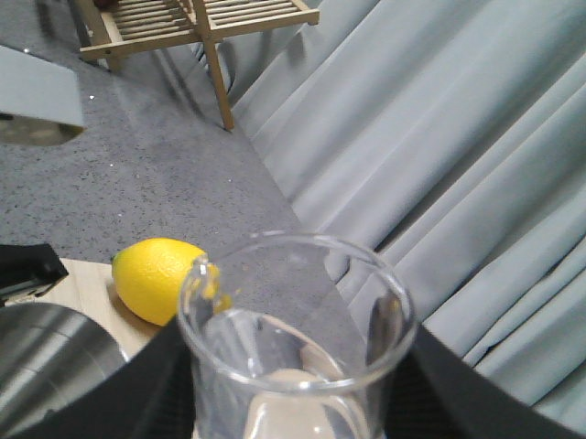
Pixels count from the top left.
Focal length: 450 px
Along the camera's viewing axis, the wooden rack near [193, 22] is 711 millimeters out.
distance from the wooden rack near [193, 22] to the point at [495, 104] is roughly 467 millimeters
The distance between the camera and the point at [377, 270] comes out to 102 millimeters.
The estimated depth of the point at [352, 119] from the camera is 763 millimeters.
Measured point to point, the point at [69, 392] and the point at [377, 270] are 89 millimeters apart.
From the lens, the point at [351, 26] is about 791 millimeters away.
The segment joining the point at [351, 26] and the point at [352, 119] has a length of 169 millimeters.
